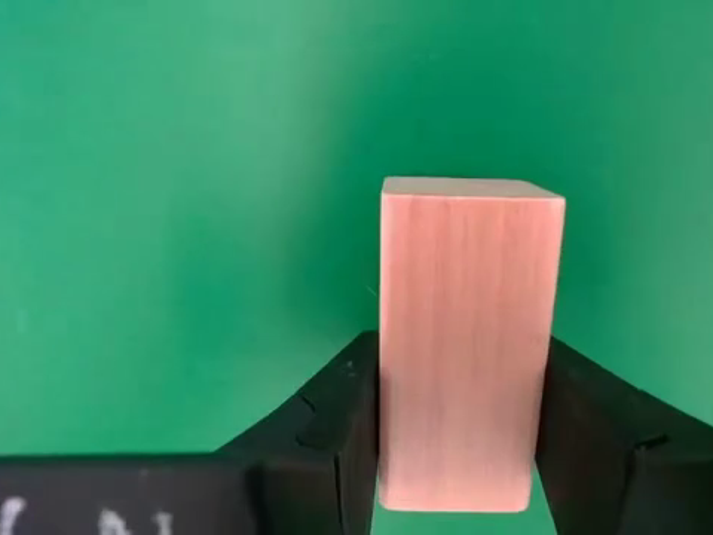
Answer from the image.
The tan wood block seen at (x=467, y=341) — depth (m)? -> 0.079 m
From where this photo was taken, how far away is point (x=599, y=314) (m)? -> 0.111 m
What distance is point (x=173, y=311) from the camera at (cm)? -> 11.3 cm
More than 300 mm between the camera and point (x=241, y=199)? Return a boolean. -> False
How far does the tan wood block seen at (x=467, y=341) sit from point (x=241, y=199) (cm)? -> 5.8 cm
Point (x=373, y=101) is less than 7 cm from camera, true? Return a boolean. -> False
